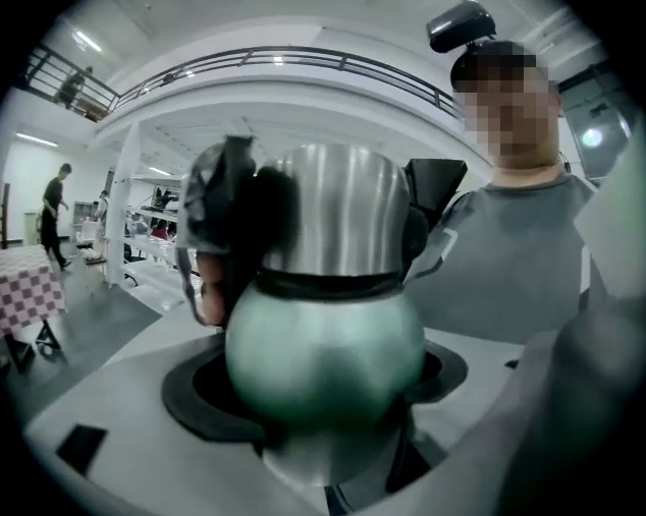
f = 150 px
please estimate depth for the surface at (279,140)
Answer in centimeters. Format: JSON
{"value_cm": 209.1}
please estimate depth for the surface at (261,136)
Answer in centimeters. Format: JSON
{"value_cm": 201.9}
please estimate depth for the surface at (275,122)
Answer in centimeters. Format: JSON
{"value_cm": 163.2}
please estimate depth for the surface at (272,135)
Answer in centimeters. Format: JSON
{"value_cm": 196.4}
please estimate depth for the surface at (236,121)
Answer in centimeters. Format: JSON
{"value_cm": 146.6}
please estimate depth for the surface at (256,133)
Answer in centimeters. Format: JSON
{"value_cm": 193.7}
